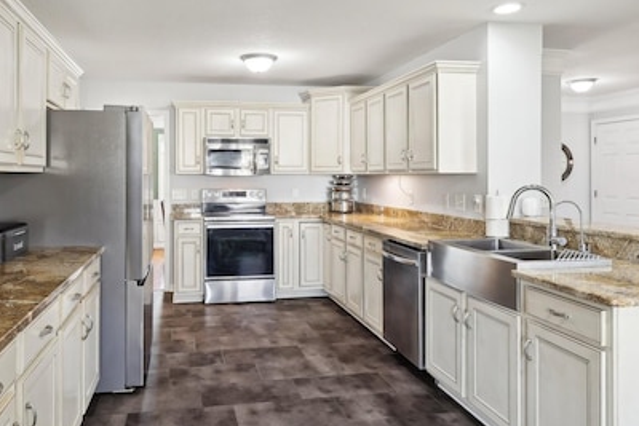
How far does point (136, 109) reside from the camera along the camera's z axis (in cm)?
297

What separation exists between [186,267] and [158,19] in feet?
8.99

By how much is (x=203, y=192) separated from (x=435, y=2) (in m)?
3.34

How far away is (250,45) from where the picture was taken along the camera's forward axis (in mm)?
3946

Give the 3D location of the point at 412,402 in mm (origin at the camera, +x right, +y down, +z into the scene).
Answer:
(540, 1124, 3136)

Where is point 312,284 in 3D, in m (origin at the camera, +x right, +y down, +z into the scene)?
(-0.10, 0.78, 5.54)

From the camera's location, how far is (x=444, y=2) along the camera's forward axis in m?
3.07

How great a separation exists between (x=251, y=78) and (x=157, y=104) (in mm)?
1129

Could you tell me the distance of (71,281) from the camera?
2180mm

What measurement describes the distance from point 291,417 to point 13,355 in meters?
1.76

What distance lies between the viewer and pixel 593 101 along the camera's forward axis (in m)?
7.41

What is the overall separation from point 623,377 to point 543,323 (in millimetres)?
376

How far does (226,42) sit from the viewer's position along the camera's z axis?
3826mm

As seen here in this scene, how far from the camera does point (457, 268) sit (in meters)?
3.00

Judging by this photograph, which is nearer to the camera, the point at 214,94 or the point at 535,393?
the point at 535,393

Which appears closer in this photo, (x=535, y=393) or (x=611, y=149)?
(x=535, y=393)

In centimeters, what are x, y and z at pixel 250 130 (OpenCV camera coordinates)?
(-78, -93, 536)

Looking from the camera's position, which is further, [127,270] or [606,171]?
[606,171]

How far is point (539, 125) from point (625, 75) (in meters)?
2.78

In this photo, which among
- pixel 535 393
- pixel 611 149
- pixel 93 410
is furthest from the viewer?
pixel 611 149

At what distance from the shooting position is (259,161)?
5.45 meters

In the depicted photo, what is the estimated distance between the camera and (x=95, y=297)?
278cm

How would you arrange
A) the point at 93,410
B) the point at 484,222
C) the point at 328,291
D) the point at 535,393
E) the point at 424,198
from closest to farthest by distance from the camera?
1. the point at 535,393
2. the point at 93,410
3. the point at 484,222
4. the point at 424,198
5. the point at 328,291
